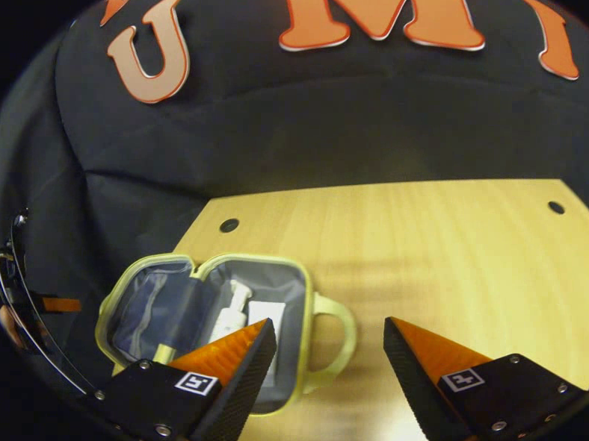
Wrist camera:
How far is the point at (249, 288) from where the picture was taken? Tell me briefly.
The point at (249, 288) sits about 39.6 cm away.
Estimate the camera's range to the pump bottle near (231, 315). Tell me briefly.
The depth is 34.2 cm.
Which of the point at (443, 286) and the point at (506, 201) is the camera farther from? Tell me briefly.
It would be the point at (506, 201).
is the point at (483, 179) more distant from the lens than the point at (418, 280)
yes
